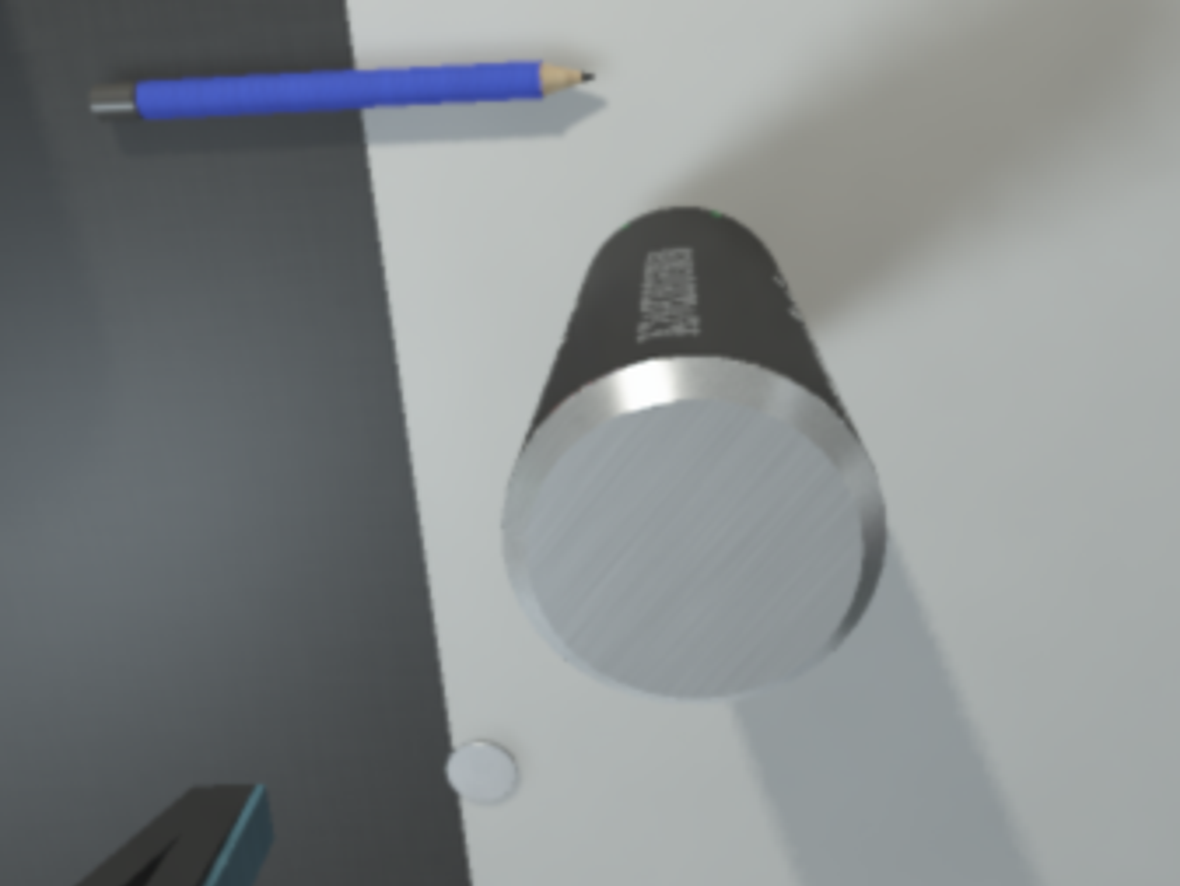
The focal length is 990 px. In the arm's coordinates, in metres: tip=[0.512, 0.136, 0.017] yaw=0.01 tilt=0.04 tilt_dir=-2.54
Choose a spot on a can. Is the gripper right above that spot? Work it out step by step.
Can: at (691, 474)
Spot straight below the gripper: (741, 487)
Offset right in the image ≈ -0.007 m
Offset up in the image ≈ 0.002 m
Image right, in the arm's axes = (cos(yaw), sin(yaw)) = (cos(0.01), sin(0.01)) = (1.000, 0.010)
Image up, in the arm's axes = (-sin(yaw), cos(yaw)) = (-0.010, 1.000)
Move = offset right * image right + offset up * image up = -0.007 * (1.000, 0.010) + 0.002 * (-0.010, 1.000) = (-0.007, 0.002) m
New position = tip + move = (0.512, 0.136) + (-0.007, 0.002) = (0.505, 0.138) m
Length of the move = sqrt((-0.007)^2 + 0.002^2) = 0.007 m
Lined up (within 0.02 m)? 0.007 < 0.02, so yes
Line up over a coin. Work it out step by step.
Coin: at (481, 768)
Spot straight below the gripper: (741, 487)
Offset right in the image ≈ -0.072 m
Offset up in the image ≈ -0.155 m
Image right, in the arm's axes = (cos(yaw), sin(yaw)) = (cos(0.01), sin(0.01)) = (1.000, 0.010)
Image up, in the arm's axes = (-sin(yaw), cos(yaw)) = (-0.010, 1.000)
Move = offset right * image right + offset up * image up = -0.072 * (1.000, 0.010) + (-0.155) * (-0.010, 1.000) = (-0.070, -0.156) m
New position = tip + move = (0.512, 0.136) + (-0.070, -0.156) = (0.442, -0.020) m
Length of the move = sqrt((-0.070)^2 + (-0.156)^2) = 0.171 m
Lined up before moving (within 0.02 m)? 0.171 >= 0.02, so no
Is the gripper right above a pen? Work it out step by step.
Pen: at (330, 89)
Spot straight below the gripper: (741, 487)
Offset right in the image ≈ -0.090 m
Offset up in the image ≈ 0.048 m
Image right, in the arm's axes = (cos(yaw), sin(yaw)) = (cos(0.01), sin(0.01)) = (1.000, 0.010)
Image up, in the arm's axes = (-sin(yaw), cos(yaw)) = (-0.010, 1.000)
Move = offset right * image right + offset up * image up = -0.090 * (1.000, 0.010) + 0.048 * (-0.010, 1.000) = (-0.090, 0.047) m
New position = tip + move = (0.512, 0.136) + (-0.090, 0.047) = (0.422, 0.183) m
Length of the move = sqrt((-0.090)^2 + 0.047^2) = 0.102 m
Lined up (within 0.02 m)? 0.102 >= 0.02, so no
